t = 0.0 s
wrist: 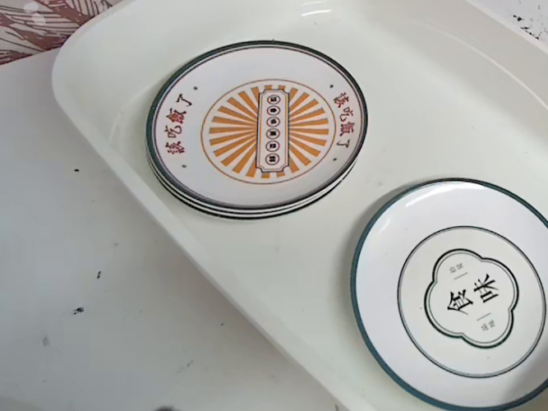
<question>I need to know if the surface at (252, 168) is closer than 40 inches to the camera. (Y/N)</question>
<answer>Y</answer>
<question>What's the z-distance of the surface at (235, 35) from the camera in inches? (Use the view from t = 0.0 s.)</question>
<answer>around 22.6 inches</answer>
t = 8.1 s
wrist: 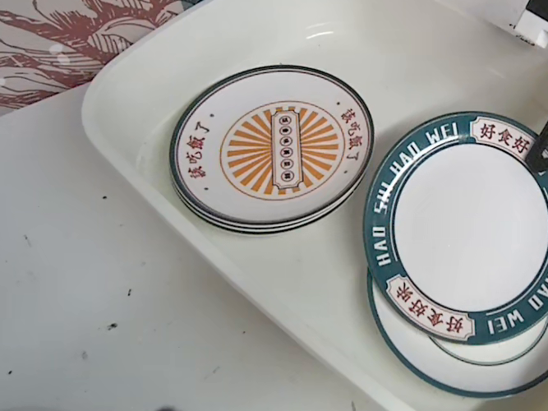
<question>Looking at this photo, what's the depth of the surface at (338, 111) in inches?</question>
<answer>around 21.9 inches</answer>
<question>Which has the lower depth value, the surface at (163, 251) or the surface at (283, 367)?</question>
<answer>the surface at (283, 367)</answer>
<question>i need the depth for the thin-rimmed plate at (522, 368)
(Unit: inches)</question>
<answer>around 16.3 inches</answer>
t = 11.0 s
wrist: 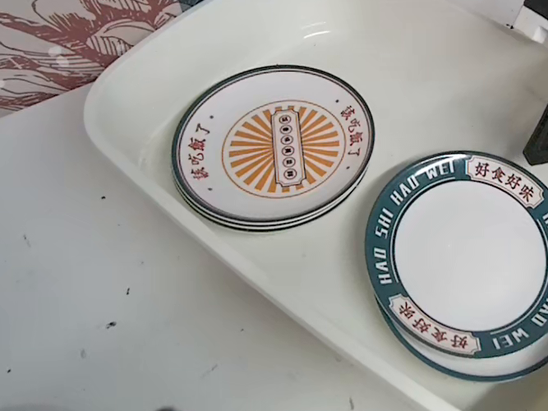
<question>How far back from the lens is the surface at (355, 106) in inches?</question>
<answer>around 21.8 inches</answer>
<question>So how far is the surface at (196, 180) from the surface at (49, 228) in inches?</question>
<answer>around 4.8 inches</answer>
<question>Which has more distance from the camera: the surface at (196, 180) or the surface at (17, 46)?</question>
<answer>the surface at (17, 46)</answer>
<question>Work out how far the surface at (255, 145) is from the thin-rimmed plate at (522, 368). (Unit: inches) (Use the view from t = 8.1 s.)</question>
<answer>around 11.8 inches</answer>
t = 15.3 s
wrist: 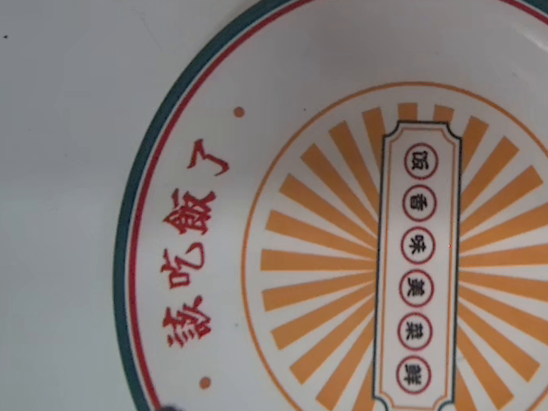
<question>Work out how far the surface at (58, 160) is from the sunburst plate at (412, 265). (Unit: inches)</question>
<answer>around 5.2 inches</answer>
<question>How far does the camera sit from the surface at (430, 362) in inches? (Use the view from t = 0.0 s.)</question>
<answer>around 16.1 inches</answer>
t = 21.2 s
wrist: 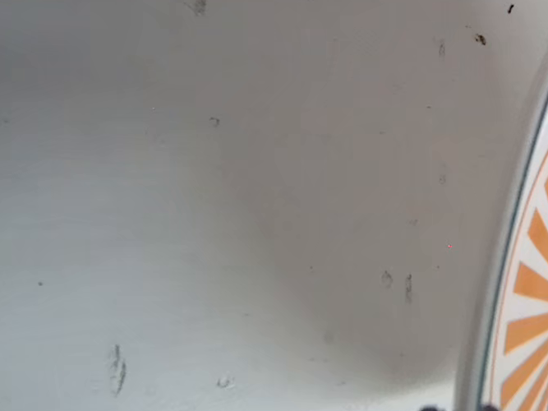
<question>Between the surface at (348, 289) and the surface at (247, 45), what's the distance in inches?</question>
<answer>around 3.5 inches</answer>
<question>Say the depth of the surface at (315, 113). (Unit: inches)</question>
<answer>around 8.2 inches</answer>
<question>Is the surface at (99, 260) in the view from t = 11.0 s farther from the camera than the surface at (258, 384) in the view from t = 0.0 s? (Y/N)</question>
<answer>Y</answer>
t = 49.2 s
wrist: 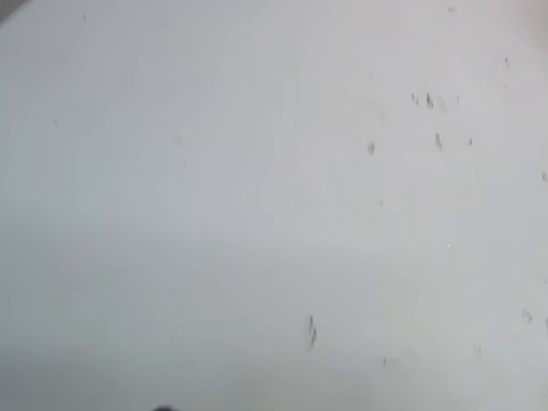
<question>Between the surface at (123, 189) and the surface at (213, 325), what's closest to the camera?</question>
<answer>the surface at (213, 325)</answer>
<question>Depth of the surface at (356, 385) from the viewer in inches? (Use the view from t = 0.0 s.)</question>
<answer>around 16.2 inches</answer>
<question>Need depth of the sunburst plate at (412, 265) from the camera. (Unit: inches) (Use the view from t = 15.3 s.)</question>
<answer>around 7.2 inches</answer>
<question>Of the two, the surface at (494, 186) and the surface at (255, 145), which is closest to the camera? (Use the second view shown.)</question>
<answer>the surface at (494, 186)</answer>
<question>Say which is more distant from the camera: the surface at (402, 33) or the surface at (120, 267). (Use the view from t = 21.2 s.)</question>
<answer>the surface at (402, 33)</answer>
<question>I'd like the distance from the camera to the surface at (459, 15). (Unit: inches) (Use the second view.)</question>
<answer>around 20.4 inches</answer>
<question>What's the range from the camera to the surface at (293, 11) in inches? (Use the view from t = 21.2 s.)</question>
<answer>around 8.1 inches</answer>
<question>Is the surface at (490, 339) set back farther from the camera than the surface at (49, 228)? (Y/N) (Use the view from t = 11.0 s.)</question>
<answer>N</answer>
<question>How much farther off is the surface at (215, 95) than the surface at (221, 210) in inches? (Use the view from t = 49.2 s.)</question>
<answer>around 2.3 inches</answer>
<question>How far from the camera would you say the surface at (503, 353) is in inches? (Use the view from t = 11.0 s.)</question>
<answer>around 16.3 inches</answer>
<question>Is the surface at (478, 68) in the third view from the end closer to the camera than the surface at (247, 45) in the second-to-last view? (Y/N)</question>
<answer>Y</answer>
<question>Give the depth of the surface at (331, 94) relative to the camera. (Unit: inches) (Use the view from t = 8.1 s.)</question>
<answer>around 22.3 inches</answer>
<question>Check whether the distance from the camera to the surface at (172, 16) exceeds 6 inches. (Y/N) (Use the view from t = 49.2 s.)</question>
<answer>Y</answer>
